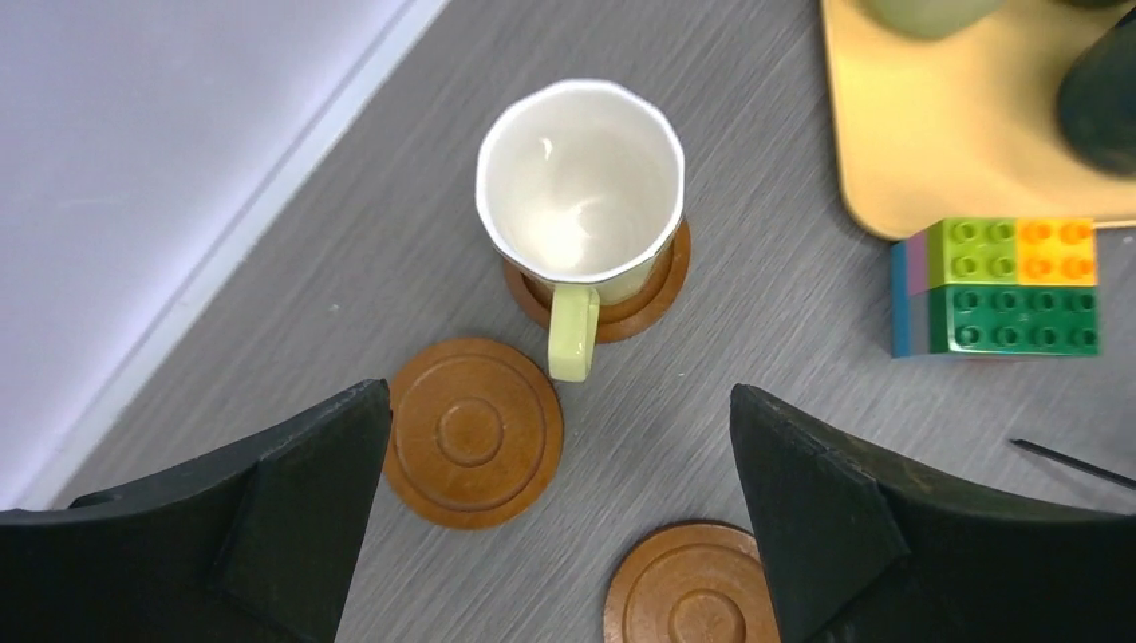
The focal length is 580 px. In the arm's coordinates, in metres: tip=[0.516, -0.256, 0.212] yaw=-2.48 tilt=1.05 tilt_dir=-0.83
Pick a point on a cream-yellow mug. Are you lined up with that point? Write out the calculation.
Cream-yellow mug: pixel (582, 161)
Spot straight below the gripper: (606, 411)
Offset right in the picture ≈ -0.007 m
Offset up in the picture ≈ 0.123 m
Picture right, in the arm's axes = (cos(yaw), sin(yaw)) = (cos(-2.48), sin(-2.48)) = (-0.789, -0.614)
Picture up, in the arm's axes = (-sin(yaw), cos(yaw)) = (0.614, -0.789)
Move = offset right × picture right + offset up × picture up = -0.007 × (-0.789, -0.614) + 0.123 × (0.614, -0.789) = (0.081, -0.093) m
New position = tip + move = (0.516, -0.256) + (0.081, -0.093) = (0.597, -0.349) m
Distance to move = √(0.081² + (-0.093)²) = 0.123 m
Lined up (within 0.02 m)? 0.123 ≥ 0.02, so no
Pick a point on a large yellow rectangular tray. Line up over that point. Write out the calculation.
Large yellow rectangular tray: pixel (953, 150)
Spot straight below the gripper: (606, 411)
Offset right in the picture ≈ 0.200 m
Offset up in the picture ≈ 0.146 m
Picture right, in the arm's axes = (cos(yaw), sin(yaw)) = (cos(-2.48), sin(-2.48)) = (-0.789, -0.614)
Picture up, in the arm's axes = (-sin(yaw), cos(yaw)) = (0.614, -0.789)
Move = offset right × picture right + offset up × picture up = 0.200 × (-0.789, -0.614) + 0.146 × (0.614, -0.789) = (-0.068, -0.238) m
New position = tip + move = (0.516, -0.256) + (-0.068, -0.238) = (0.448, -0.494) m
Distance to move = √((-0.068)² + (-0.238)²) = 0.248 m
Lined up before moving (within 0.02 m)? 0.248 ≥ 0.02, so no
